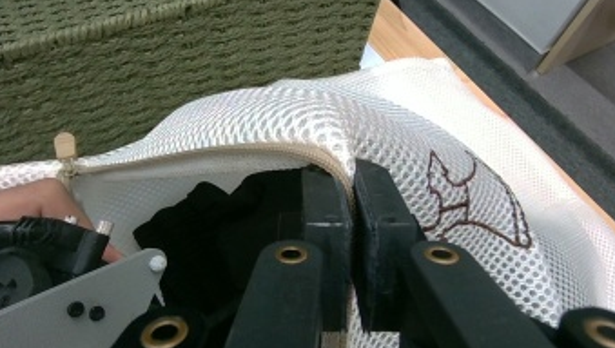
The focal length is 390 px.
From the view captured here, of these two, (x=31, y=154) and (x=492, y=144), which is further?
(x=492, y=144)

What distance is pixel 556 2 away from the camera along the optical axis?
116.8 cm

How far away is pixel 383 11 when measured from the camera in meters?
0.467

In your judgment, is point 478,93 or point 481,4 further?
point 481,4

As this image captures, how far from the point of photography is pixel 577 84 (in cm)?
129.4

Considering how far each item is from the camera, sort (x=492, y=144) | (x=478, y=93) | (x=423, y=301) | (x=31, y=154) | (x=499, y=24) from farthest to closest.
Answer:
(x=499, y=24)
(x=478, y=93)
(x=492, y=144)
(x=31, y=154)
(x=423, y=301)

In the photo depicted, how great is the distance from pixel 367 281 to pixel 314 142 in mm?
43

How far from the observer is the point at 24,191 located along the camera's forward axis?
168mm

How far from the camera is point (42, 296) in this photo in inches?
4.50

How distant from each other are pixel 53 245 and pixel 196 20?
0.164 m

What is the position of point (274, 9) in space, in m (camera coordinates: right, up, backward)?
(-0.023, 0.114, -0.271)

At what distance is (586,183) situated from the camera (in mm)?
1102

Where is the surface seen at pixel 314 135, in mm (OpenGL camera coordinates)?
(2, 11, -110)

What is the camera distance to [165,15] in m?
0.231

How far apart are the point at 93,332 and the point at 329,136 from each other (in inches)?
3.79

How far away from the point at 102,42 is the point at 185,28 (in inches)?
1.95

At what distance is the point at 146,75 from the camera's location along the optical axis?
0.258 m
